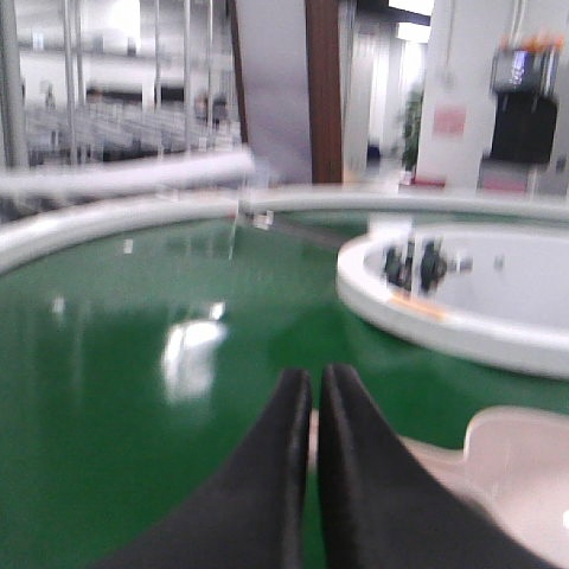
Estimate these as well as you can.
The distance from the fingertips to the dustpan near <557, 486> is 38.3 centimeters.
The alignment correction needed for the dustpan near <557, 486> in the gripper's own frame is 18.1 centimeters to the right and 24.3 centimeters down.
